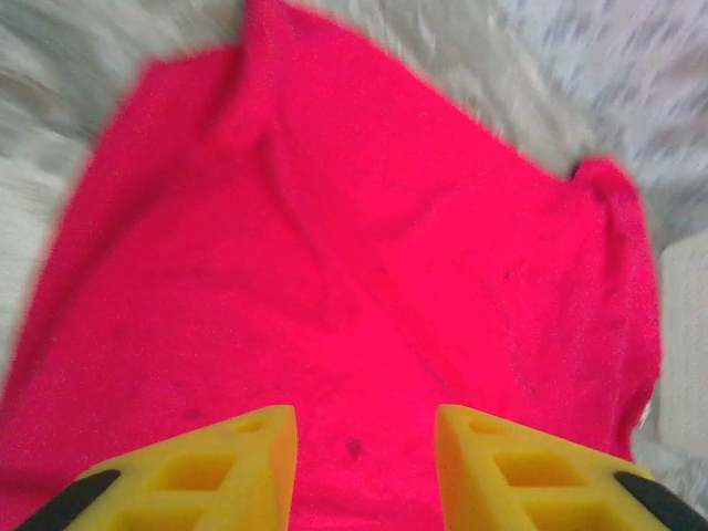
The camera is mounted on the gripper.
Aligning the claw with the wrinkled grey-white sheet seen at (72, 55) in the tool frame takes 156 mm to the left and 74 mm up.
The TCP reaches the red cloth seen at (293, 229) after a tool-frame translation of 47 mm to the left, 30 mm down and 199 mm forward.
